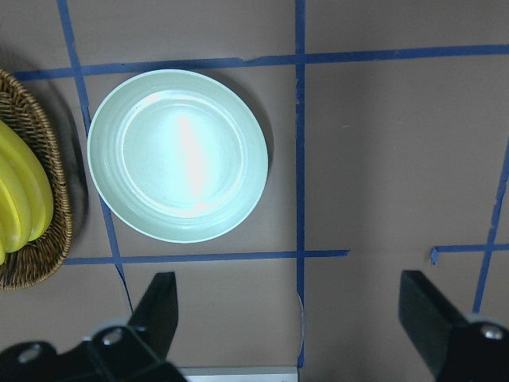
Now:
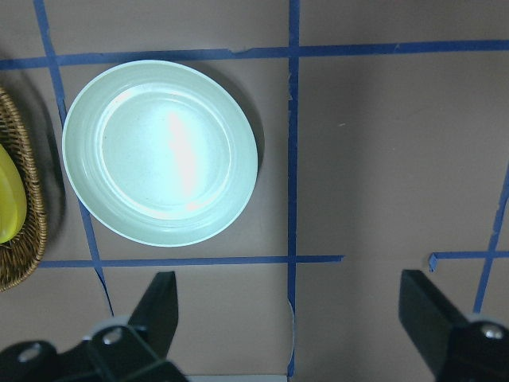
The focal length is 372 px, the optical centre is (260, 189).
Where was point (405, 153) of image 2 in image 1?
[406, 152]
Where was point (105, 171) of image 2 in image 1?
[125, 173]
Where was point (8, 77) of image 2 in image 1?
[36, 87]
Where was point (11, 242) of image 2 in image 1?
[37, 240]
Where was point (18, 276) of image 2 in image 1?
[45, 272]
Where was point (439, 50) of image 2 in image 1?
[436, 55]
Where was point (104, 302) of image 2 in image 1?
[123, 297]
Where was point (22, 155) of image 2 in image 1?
[50, 158]
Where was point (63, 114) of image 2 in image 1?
[87, 120]
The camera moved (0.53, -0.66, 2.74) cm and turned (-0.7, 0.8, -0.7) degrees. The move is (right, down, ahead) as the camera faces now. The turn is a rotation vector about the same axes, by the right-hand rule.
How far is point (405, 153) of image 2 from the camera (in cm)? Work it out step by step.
Same point in image 1: (406, 152)
Lens distortion: small
With the camera's turn undone = (406, 152) rotated by (0.7, -0.8, 0.7) degrees = (401, 149)
Disparity in x = 401 - 405 = -4 px, too small to triangulate
Depth by eye ≈ 39.7 cm
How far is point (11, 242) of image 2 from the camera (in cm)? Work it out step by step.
Same point in image 1: (37, 240)
Lens distortion: small
With the camera's turn undone = (37, 240) rotated by (0.7, -0.8, 0.7) degrees = (30, 233)
Disparity in x = 30 - 11 = 19 px
Pixels from centre = 30 - 260 = -230 px
Depth = (focal length * move right - pixels from centre * move ahead) / disparity = (372 * 0.53 - (-230) * 2.74) / 19 = (197.16 - (-630.2)) / 19 = 827.36 / 19 = 43.5 cm
